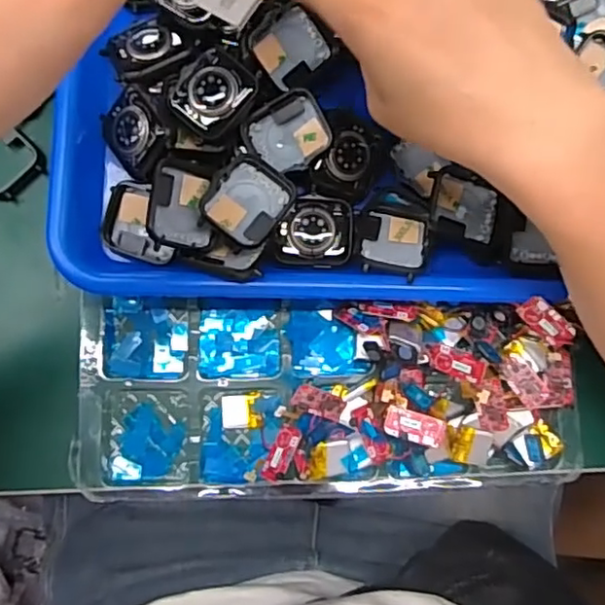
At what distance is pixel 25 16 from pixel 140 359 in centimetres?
22.6

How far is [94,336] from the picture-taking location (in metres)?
0.317

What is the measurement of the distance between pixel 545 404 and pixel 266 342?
5.75 inches

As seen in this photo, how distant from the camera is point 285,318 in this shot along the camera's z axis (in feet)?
1.086

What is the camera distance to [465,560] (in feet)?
1.370

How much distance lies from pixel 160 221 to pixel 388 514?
359 mm

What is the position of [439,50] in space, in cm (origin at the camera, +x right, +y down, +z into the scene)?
(4.9, -9.1, 22.2)

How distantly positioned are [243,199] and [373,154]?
7.4cm

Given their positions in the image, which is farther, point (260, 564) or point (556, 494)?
point (556, 494)

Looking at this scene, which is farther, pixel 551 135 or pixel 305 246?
pixel 305 246

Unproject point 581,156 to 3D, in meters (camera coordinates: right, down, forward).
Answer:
(0.099, -0.052, 0.218)

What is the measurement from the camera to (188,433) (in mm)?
323

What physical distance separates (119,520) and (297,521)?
0.143 m

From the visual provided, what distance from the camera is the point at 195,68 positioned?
30.5 centimetres

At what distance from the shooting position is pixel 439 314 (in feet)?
1.049

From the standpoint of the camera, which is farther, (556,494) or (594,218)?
(556,494)

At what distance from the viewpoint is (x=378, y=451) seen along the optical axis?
31.0cm

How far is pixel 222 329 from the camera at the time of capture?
32.9cm

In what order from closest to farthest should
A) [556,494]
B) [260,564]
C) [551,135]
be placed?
[551,135]
[260,564]
[556,494]

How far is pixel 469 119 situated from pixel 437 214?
0.090m

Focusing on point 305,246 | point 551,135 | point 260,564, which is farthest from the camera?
point 260,564

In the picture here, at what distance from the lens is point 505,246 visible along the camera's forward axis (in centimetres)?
31.2

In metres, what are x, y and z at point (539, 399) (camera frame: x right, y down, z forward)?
(0.119, 0.049, 0.308)
